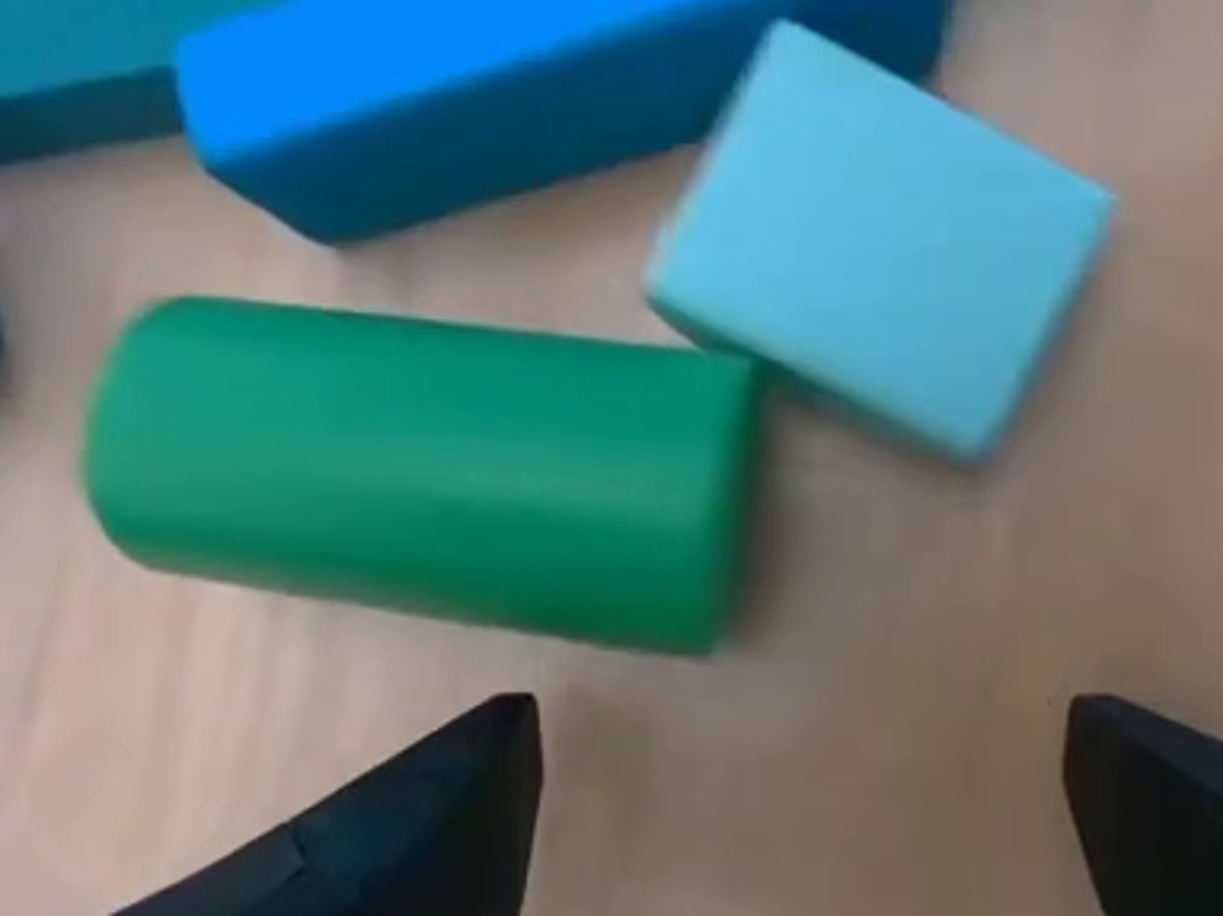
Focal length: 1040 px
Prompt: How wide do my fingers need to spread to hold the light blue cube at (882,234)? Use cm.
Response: about 3.7 centimetres

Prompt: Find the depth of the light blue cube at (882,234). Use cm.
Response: about 9.7 centimetres

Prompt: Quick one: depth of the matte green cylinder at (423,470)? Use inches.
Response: about 3.7 inches

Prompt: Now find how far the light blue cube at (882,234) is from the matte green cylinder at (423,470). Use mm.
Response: about 48 millimetres

